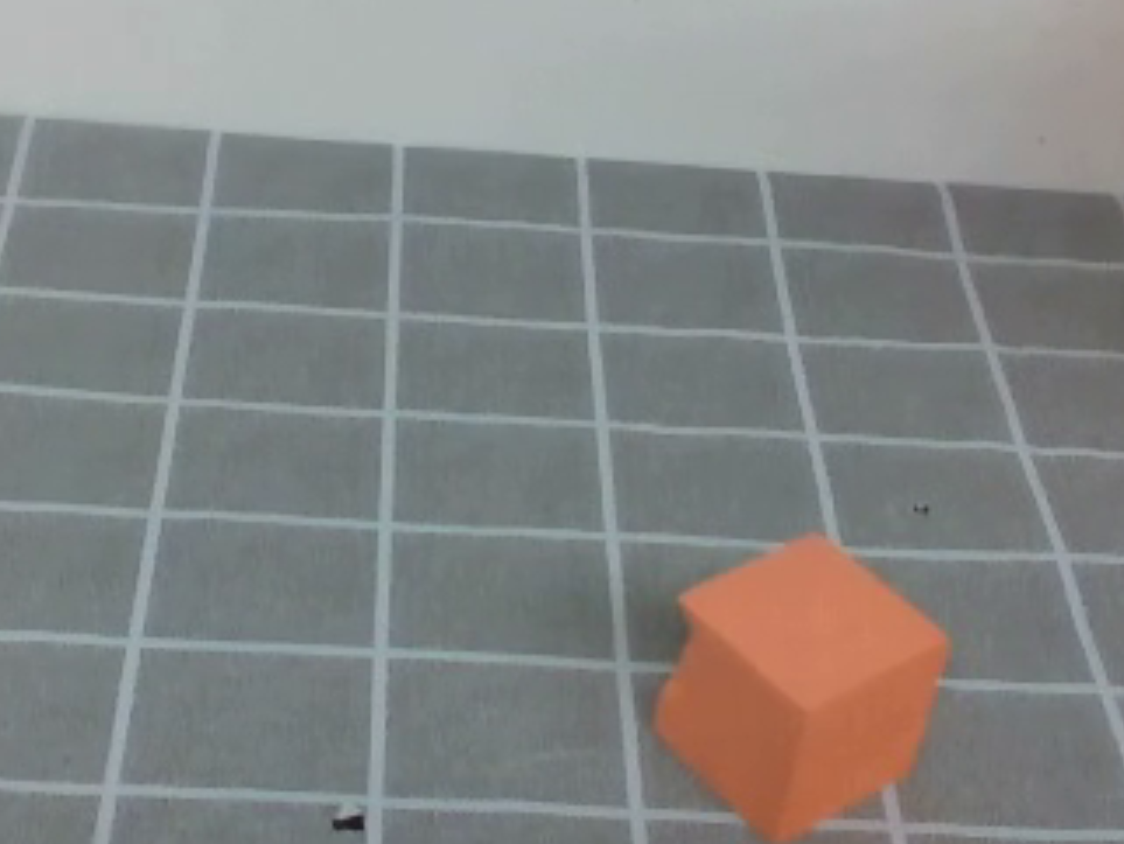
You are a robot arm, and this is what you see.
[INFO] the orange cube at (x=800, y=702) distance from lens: 37.4 cm
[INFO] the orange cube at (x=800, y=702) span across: 5.5 cm
